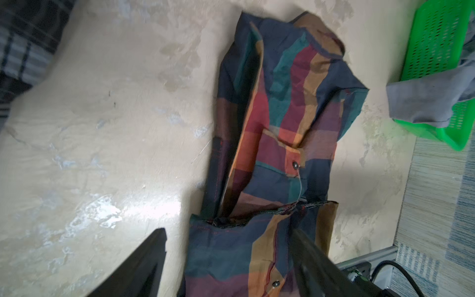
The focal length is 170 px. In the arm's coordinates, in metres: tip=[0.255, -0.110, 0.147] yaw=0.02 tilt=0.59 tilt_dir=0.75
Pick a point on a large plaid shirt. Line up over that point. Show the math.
Large plaid shirt: pixel (292, 95)
Going straight down, the gripper lands at: (178, 176)
Error right in the image: about 0.176 m
Error up in the image: about 0.107 m
Image right, in the arm's axes = (cos(yaw), sin(yaw)) = (cos(0.02), sin(0.02)) = (1.000, 0.020)
Image up, in the arm's axes = (-sin(yaw), cos(yaw)) = (-0.020, 1.000)
Move = error right * image right + error up * image up = 0.176 * (1.000, 0.020) + 0.107 * (-0.020, 1.000) = (0.174, 0.111) m
New position = tip + move = (0.255, -0.110) + (0.174, 0.111) = (0.429, 0.001) m
Length of the move = sqrt(0.174^2 + 0.111^2) = 0.206 m
Lined up before the move (within 0.02 m)? 0.206 >= 0.02, so no
